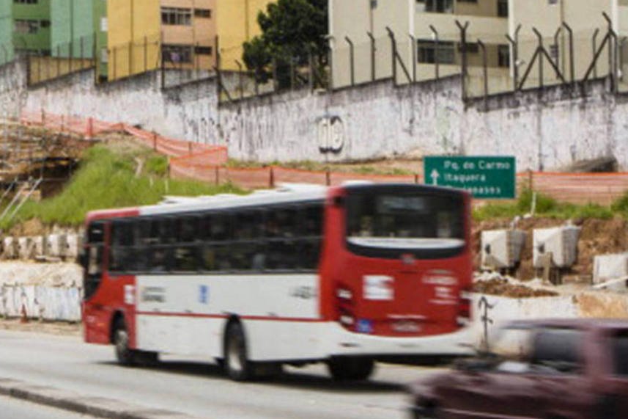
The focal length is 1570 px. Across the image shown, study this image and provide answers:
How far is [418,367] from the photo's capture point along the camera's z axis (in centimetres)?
3048

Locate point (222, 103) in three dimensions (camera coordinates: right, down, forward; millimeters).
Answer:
(-4156, -4821, 71074)

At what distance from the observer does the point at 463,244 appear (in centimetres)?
2440

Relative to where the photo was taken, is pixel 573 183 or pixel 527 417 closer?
pixel 527 417

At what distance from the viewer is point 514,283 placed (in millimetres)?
35387

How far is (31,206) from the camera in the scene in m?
72.4

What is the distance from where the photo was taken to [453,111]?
182ft

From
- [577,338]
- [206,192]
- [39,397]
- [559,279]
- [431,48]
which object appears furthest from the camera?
[431,48]

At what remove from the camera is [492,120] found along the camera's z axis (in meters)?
53.9

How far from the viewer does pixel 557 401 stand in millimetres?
12431

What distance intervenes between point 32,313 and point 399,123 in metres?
15.7

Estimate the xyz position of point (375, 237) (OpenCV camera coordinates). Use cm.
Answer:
(93, 42, 2375)

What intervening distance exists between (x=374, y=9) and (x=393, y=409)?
55.2 metres

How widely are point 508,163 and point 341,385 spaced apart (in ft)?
40.3

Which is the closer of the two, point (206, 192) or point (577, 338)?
point (577, 338)

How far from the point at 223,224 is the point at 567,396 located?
14607 millimetres

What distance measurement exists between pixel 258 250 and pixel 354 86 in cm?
3657

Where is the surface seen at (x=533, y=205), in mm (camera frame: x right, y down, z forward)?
(6077, -122, 43405)

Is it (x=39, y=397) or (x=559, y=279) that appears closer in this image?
(x=39, y=397)

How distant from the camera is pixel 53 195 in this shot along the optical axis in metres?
76.3

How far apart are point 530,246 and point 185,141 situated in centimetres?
3546

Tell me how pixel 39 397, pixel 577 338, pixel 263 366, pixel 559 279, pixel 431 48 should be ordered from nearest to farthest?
1. pixel 577 338
2. pixel 39 397
3. pixel 263 366
4. pixel 559 279
5. pixel 431 48

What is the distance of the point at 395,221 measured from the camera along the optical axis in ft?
78.6
